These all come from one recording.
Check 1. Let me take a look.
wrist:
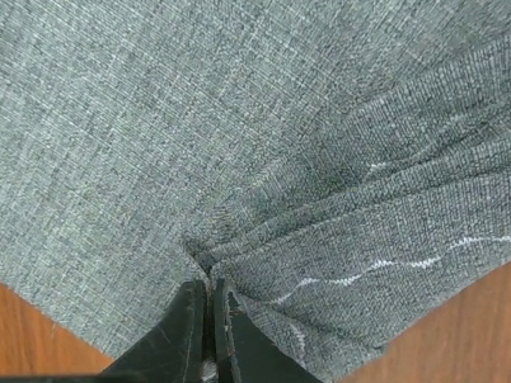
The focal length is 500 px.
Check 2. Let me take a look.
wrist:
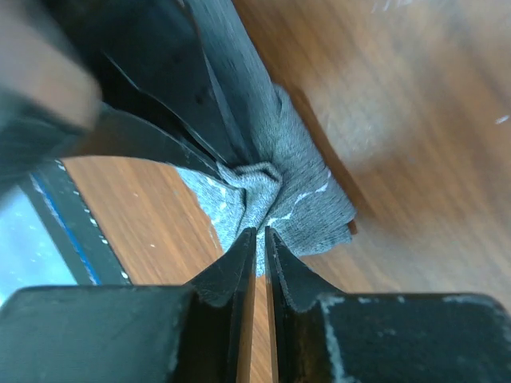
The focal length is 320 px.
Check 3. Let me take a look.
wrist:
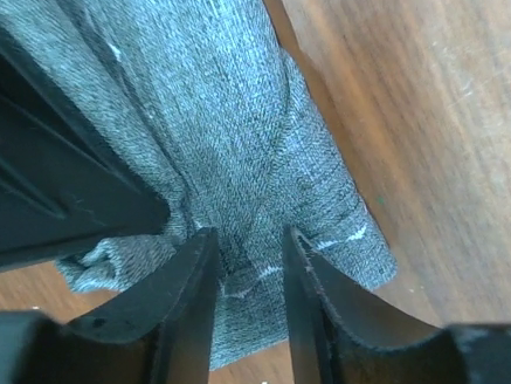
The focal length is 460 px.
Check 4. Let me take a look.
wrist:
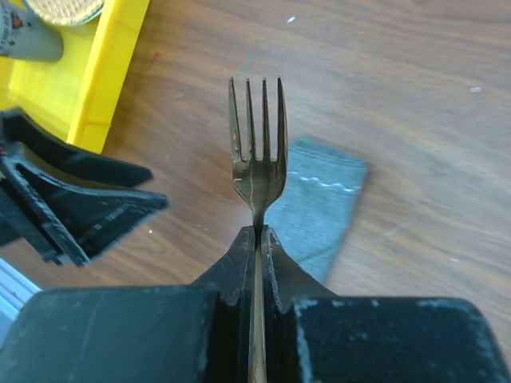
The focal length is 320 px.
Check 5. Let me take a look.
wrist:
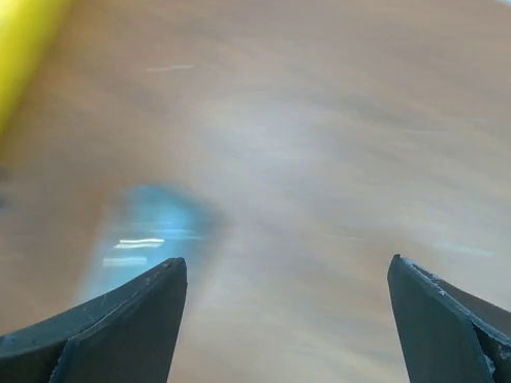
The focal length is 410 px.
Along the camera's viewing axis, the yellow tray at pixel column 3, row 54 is 0.494 m out.
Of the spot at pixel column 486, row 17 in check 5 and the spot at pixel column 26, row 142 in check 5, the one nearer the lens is the spot at pixel column 486, row 17 in check 5.
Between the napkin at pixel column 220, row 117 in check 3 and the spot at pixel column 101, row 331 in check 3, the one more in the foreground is the spot at pixel column 101, row 331 in check 3.
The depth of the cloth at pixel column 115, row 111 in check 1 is 0.163 m.
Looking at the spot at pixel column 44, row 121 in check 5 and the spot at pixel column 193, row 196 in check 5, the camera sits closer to the spot at pixel column 193, row 196 in check 5.
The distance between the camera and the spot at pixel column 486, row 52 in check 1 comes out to 0.146 m.
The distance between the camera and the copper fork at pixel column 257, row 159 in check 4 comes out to 0.137 m.
